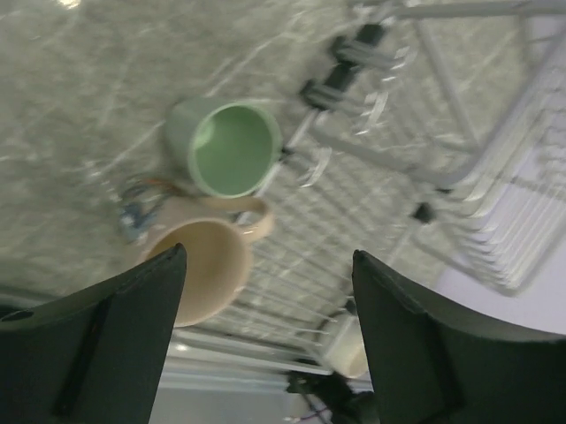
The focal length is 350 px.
Q: Judging by the picture, is the beige mug at (217, 243) right of the gripper or left of it?
A: left
Q: Which lateral direction should the end effector move to line up with the light green mug at (225, 141)?
A: left
Q: Would the gripper's fingertips be short of the beige mug at (217, 243) after a 4cm push forward? True or false?
A: true
